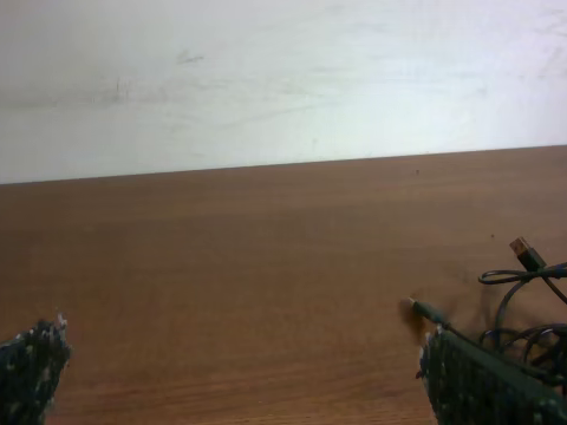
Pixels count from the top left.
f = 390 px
<question>depth from camera for the spot at (97, 46)
(Unit: centimetres) Return JSON.</question>
<answer>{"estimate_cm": 51.3}</answer>
<question>Point to an off-white wall, then give the depth in centimetres. Return JSON.</question>
<answer>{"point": [225, 82], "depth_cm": 56.2}</answer>
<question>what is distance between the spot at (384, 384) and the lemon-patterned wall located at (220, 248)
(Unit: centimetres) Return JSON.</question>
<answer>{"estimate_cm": null}</answer>
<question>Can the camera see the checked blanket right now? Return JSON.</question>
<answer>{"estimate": false}</answer>
<question>Work out how far the spot at (161, 59) is from the camera's viewpoint. (Unit: centimetres) Return JSON.</question>
<answer>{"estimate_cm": 53.4}</answer>
